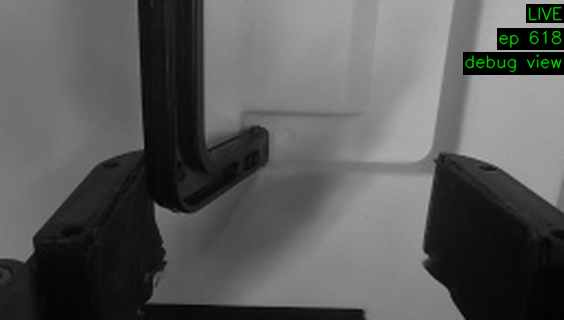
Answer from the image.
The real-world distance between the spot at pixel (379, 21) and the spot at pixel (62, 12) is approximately eight centimetres.
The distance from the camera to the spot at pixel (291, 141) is fourteen centimetres.
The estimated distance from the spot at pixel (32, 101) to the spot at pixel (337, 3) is nine centimetres.
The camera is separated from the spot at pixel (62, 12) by twelve centimetres.
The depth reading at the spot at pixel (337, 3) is thirteen centimetres.
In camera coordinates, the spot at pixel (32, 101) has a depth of thirteen centimetres.
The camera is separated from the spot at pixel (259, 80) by thirteen centimetres.
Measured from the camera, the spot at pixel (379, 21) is thirteen centimetres away.
